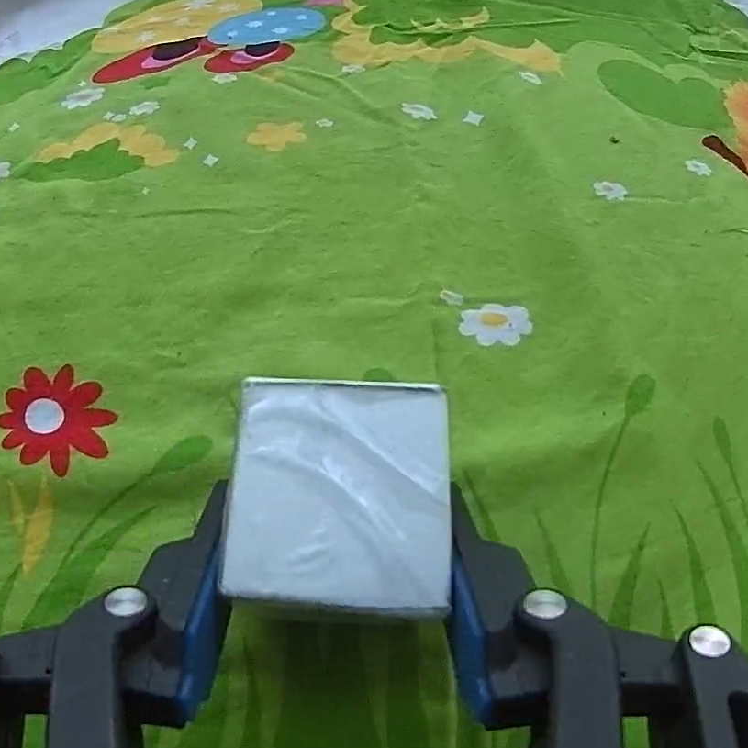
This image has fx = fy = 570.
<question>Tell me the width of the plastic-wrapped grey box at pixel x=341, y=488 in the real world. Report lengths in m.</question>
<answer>0.039 metres</answer>
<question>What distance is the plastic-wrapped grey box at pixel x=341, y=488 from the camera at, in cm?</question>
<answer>9.7 centimetres</answer>
